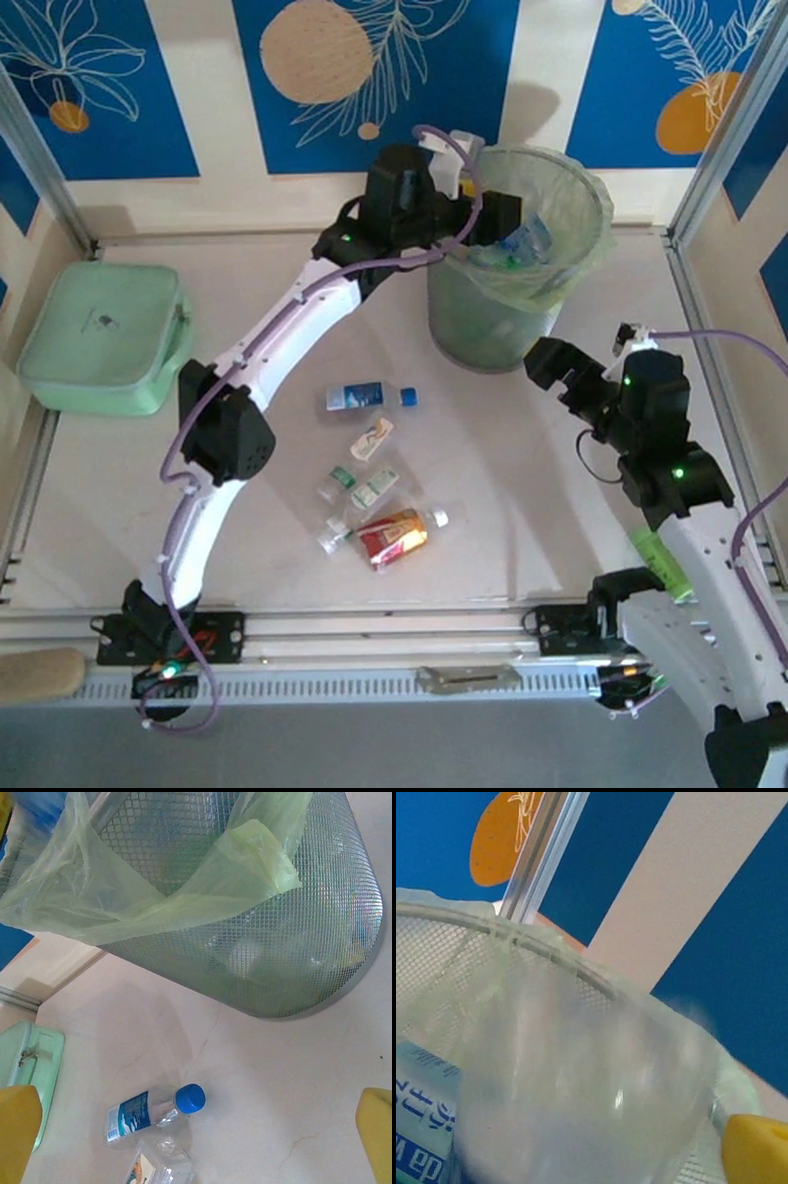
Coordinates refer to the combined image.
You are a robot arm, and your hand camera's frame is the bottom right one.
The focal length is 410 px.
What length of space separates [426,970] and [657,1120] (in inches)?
6.13

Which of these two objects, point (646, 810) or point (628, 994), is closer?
point (628, 994)

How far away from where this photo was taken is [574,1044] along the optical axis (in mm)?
258

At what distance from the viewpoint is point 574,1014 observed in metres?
0.255

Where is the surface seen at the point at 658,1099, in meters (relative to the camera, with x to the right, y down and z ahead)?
(0.035, 0.061, 0.231)

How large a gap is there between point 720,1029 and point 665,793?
299 millimetres

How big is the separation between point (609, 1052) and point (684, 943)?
1.057ft

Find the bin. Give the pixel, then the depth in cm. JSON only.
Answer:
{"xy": [419, 911], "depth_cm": 21.7}

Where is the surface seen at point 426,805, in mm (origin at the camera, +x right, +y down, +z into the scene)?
(-156, -174, 373)

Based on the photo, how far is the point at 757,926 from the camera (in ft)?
1.627

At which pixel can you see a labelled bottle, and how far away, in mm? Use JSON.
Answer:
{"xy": [408, 1099], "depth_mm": 198}

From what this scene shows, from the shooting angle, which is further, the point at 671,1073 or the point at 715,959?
the point at 715,959

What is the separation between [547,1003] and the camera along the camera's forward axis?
25.6 cm

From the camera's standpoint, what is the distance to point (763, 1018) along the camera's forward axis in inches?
20.66

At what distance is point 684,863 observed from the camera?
0.508 m

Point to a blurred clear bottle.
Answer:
(577, 1111)

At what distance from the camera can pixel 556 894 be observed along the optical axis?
600 millimetres

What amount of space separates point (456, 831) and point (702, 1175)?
0.397 metres

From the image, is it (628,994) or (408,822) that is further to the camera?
(408,822)

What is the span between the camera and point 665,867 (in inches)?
20.44
